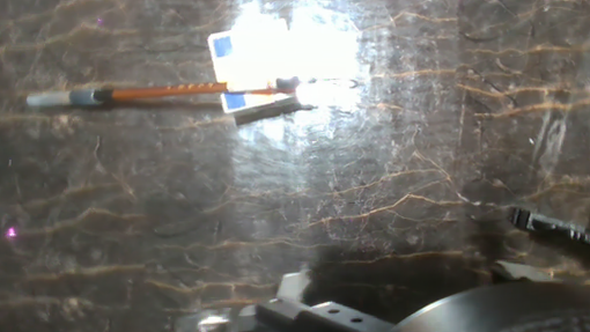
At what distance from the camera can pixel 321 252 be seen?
1.405ft

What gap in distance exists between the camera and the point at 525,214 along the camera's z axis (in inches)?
16.13

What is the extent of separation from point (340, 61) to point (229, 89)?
104mm

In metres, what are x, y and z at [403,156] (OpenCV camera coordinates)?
(0.088, -0.008, 0.422)

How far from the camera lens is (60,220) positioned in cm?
43.6

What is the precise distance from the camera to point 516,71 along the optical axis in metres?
0.42

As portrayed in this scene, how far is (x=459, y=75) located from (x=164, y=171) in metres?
0.25

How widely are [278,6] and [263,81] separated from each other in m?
0.09

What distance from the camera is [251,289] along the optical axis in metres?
0.43

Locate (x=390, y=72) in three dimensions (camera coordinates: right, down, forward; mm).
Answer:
(77, -76, 421)

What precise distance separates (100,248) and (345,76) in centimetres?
24.4

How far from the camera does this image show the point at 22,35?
431 millimetres

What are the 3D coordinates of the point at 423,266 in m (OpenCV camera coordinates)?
(0.105, 0.082, 0.425)

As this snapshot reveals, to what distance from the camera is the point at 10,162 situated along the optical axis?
435mm

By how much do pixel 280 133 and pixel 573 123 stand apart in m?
0.23

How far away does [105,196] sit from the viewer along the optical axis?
0.43m

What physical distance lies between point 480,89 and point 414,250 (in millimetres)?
140

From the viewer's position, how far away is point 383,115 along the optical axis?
0.42 metres
